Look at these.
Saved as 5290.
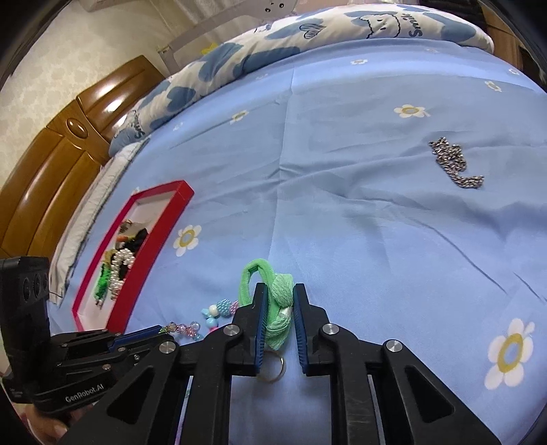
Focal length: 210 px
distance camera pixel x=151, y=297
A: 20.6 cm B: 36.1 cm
A: 20.6 cm
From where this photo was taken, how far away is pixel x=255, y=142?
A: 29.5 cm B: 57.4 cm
A: 29.5 cm
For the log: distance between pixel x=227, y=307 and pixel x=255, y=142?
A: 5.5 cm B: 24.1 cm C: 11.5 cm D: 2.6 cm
B: 24.1 cm
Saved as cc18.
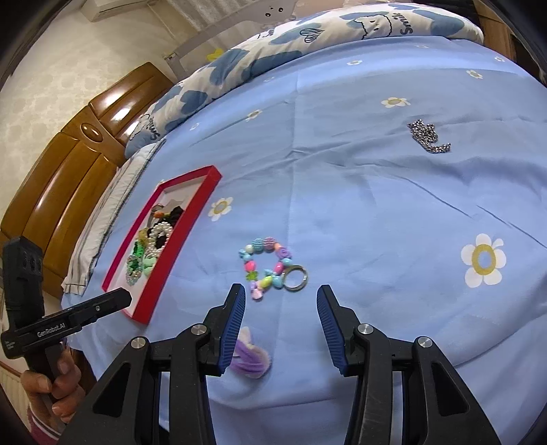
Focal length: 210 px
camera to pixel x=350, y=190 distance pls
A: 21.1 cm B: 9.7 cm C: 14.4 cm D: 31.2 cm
A: 21.1 cm
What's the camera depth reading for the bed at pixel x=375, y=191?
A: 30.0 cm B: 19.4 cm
B: 19.4 cm
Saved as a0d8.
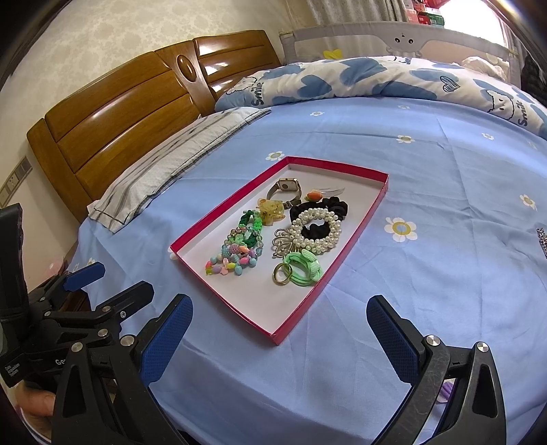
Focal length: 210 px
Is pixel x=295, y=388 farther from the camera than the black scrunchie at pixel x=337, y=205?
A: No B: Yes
A: No
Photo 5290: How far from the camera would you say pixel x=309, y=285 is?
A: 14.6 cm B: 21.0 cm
A: 14.6 cm
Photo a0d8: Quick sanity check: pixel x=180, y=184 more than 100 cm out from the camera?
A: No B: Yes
A: No
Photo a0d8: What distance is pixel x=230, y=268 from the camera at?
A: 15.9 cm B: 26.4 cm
B: 26.4 cm
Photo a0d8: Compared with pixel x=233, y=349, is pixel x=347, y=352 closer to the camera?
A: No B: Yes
B: Yes
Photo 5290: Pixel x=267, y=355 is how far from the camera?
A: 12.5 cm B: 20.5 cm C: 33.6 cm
A: 12.5 cm
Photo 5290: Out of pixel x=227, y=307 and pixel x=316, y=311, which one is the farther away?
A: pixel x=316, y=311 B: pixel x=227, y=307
B: pixel x=227, y=307
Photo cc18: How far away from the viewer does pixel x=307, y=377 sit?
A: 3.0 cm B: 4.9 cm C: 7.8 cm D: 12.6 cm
D: 12.6 cm
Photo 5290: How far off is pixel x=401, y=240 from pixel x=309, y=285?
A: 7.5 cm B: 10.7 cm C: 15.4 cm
A: 7.5 cm
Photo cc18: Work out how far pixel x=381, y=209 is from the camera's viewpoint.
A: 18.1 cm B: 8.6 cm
A: 18.1 cm
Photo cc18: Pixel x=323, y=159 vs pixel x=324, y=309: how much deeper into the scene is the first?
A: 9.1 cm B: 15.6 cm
B: 15.6 cm
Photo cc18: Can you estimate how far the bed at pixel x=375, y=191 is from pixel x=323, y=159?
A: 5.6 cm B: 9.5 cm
B: 9.5 cm
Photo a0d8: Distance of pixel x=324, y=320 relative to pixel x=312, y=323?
1.1 cm
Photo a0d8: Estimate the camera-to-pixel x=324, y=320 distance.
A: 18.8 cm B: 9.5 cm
A: 18.8 cm
